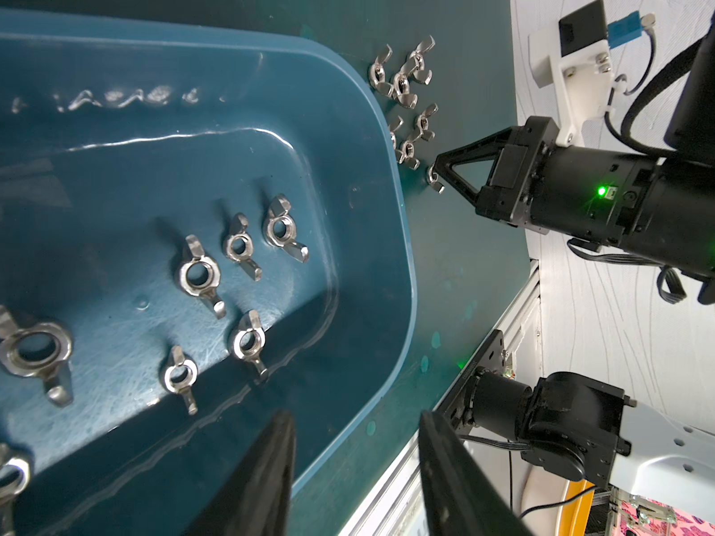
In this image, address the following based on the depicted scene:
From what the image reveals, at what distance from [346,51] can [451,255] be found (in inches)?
8.36

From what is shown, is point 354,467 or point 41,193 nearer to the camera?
point 41,193

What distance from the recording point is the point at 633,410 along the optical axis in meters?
0.297

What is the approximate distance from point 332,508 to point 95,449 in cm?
17.3

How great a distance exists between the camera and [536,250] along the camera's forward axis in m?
0.544

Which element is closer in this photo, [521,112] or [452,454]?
[452,454]

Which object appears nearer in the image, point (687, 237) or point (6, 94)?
point (6, 94)

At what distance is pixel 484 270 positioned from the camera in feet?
1.299

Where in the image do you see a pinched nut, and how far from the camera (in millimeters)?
(435, 182), 297 millimeters

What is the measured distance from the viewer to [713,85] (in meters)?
0.136

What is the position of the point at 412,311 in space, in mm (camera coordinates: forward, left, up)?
(180, -33, -24)

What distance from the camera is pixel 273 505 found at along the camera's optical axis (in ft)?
0.238

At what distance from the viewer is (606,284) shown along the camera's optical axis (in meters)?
0.495

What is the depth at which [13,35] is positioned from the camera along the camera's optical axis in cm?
6.7

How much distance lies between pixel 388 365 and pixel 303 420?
0.054 meters

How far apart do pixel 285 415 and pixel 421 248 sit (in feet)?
0.739

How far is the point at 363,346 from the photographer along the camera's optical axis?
7.49 inches

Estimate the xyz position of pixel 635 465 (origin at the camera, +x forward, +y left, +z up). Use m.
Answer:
(0.263, -0.243, -0.161)
